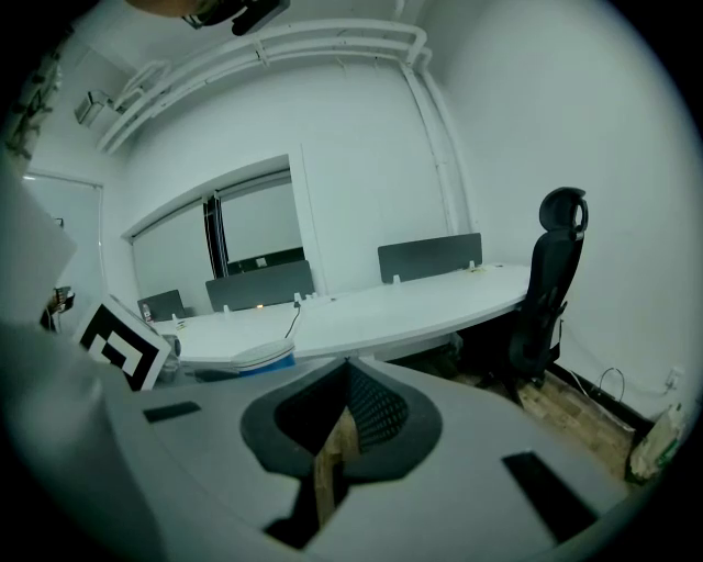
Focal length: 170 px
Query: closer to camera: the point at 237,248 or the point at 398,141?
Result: the point at 398,141
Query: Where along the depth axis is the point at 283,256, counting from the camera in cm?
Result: 123.2cm
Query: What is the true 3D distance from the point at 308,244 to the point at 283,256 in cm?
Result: 30.2cm
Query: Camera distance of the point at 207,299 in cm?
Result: 116.3cm
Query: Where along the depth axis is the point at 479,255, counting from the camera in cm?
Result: 104.0cm
